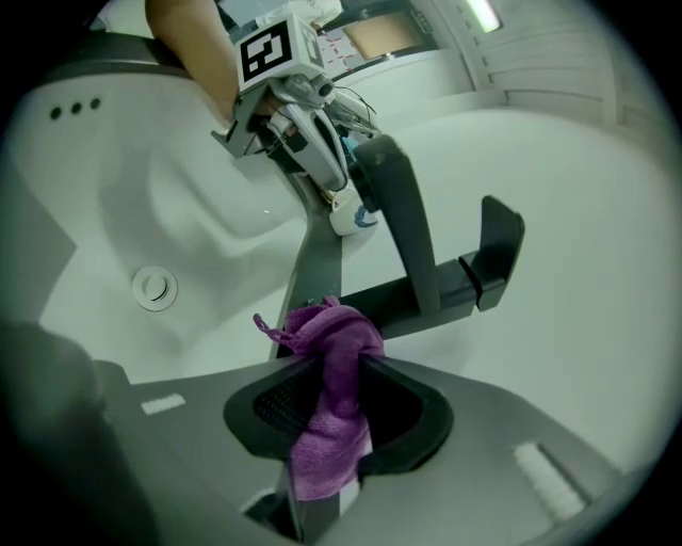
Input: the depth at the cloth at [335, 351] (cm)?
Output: 10.4
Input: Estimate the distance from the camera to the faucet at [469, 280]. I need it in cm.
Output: 10.5
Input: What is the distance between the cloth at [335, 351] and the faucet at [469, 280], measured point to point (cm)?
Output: 11.3
